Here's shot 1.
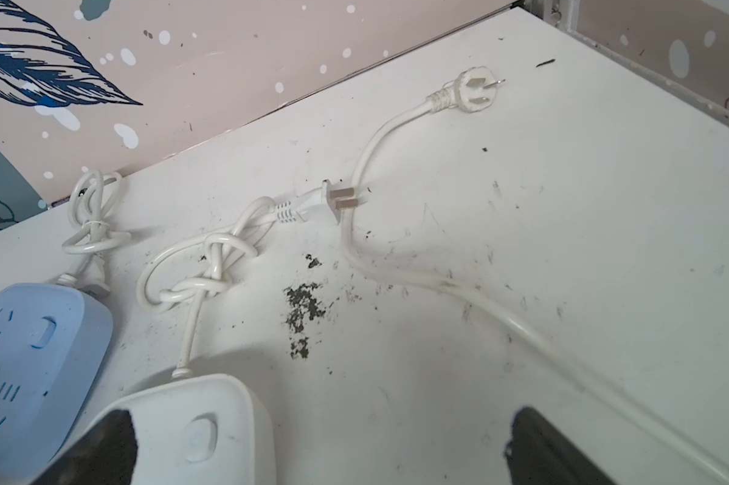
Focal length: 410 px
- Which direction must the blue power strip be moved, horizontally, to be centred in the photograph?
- right
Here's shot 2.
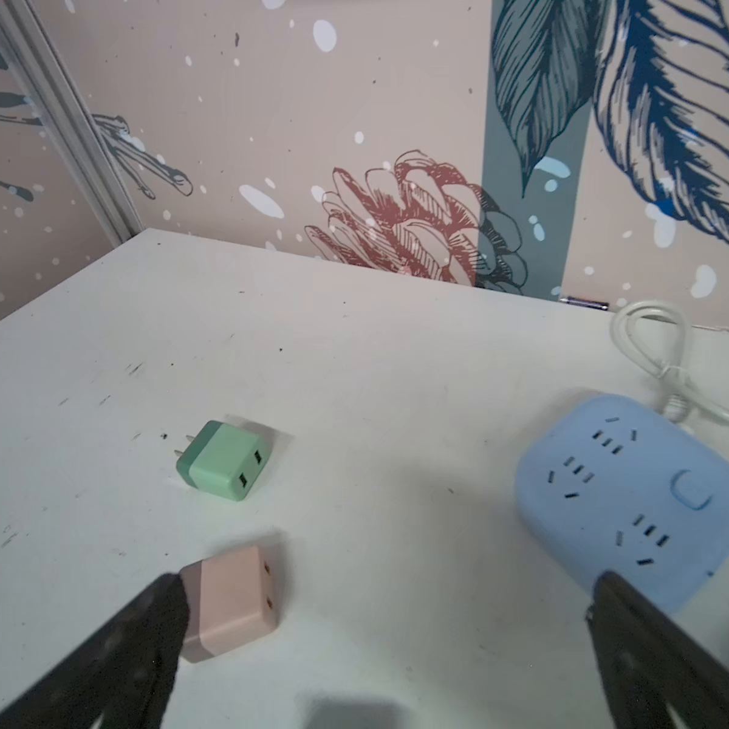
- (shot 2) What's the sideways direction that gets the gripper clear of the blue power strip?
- left
